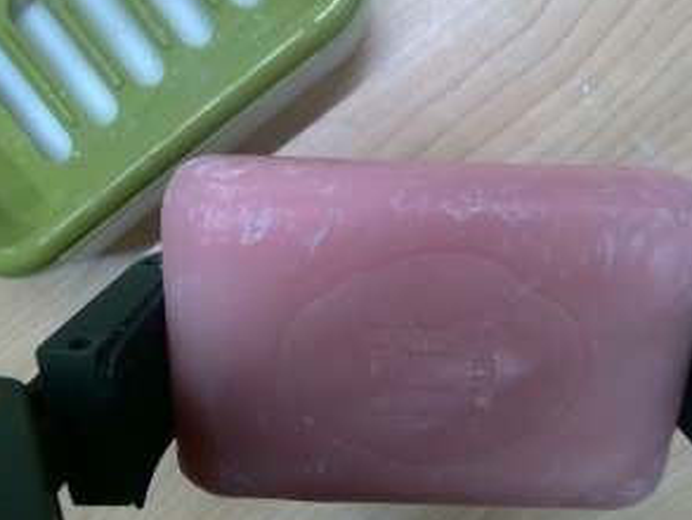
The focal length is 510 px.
From this vantage point, how far off is the green soap dish at (x=38, y=112)?
(A) 4 centimeters (B) 15 centimeters (C) 8 centimeters

B

Estimate the distance between the camera and the pink soap bar at (x=438, y=332).
(A) 7 centimeters (B) 5 centimeters

A

How far does the camera sit from pixel (x=145, y=282)?
(A) 15 centimeters (B) 3 centimeters (C) 5 centimeters (D) 8 centimeters

D

Depth reading at pixel (x=395, y=69)?
(A) 15 centimeters (B) 28 centimeters

A

So how far away from us is pixel (x=532, y=91) in this picture?
(A) 28 centimeters (B) 15 centimeters

B

how far away is pixel (x=612, y=29) from the camera in this shot
(A) 7 centimeters (B) 30 centimeters (C) 15 centimeters

C

